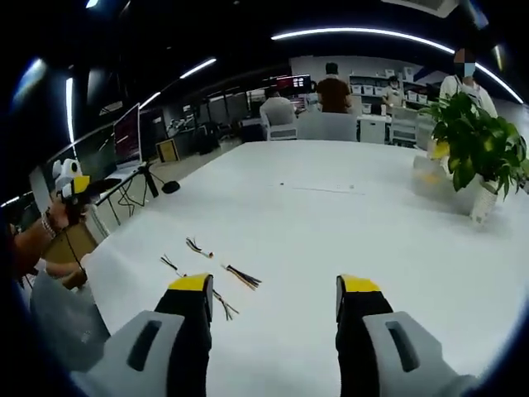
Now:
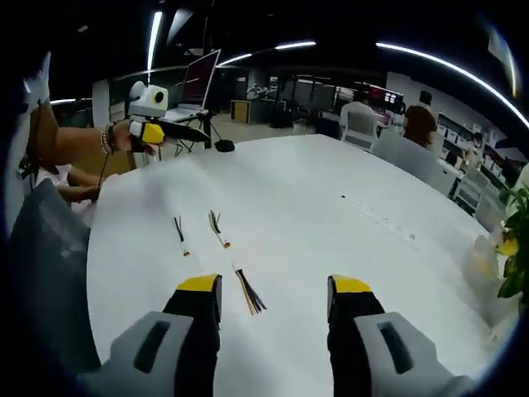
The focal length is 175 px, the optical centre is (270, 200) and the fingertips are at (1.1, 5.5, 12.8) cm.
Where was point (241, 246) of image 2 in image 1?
[222, 251]
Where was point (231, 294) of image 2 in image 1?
[227, 288]
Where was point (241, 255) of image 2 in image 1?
[226, 256]
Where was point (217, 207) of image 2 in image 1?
[190, 233]
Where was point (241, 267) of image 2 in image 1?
[228, 263]
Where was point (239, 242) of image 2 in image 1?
[220, 250]
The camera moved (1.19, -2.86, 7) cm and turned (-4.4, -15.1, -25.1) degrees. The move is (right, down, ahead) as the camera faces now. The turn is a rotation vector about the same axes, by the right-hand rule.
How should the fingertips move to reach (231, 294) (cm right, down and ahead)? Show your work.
Same point in image 1: (227, 288)
Lens distortion: too large to triangulate
Depth by eye: about 20.0 cm
Right of the camera: about -5.0 cm
Down from the camera: about 12.1 cm
From the fingertips = (right, down, depth) - fingertips = (-5.0, 12.1, 20.0) - (1.1, 5.5, 12.8) = (-6.1, 6.6, 7.2) cm
Between the fingers? no
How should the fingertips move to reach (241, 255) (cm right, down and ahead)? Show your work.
Same point in image 1: (226, 256)
Lens distortion: small
With the camera's turn undone = (226, 256) rotated by (4.4, 15.1, 25.1) degrees = (257, 227)
Disparity in y = 227 - 255 = -28 px
Pixels from centre = 227 - 200 = 27 px
Depth = (focal length * move down - pixels from centre * move ahead) / disparity = (175 * (-2.86) - 27 * 7) / (-28) = (-500.5 - 189) / (-28) = -689.5 / (-28) = 24.6 cm
Right of the camera: about -4.3 cm
Down from the camera: about 8.0 cm
From the fingertips = (right, down, depth) - fingertips = (-4.3, 8.0, 24.6) - (1.1, 5.5, 12.8) = (-5.4, 2.5, 11.8) cm
Between the fingers? no
